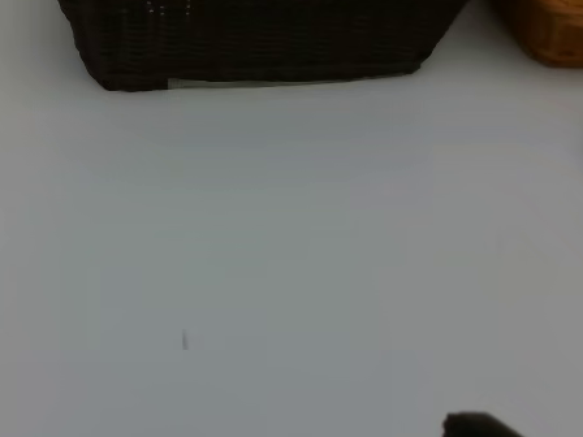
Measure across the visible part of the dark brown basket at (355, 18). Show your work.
Real size ≈ 25.3 cm
Opposite edges: (64, 12), (457, 12)
Apparent size = 457 - 64 = 393 px
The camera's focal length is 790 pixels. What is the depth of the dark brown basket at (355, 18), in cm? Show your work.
Distance = focal length · real size / apparent size = 790 · 25.3 / 393 = 50.9 cm
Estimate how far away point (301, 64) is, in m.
0.551
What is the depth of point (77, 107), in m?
0.553
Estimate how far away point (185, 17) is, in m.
0.498
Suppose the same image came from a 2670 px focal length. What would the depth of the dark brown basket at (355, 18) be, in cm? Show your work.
Distance = focal length · real size / apparent size = 2670 · 25.3 / 393 = 171.9 cm
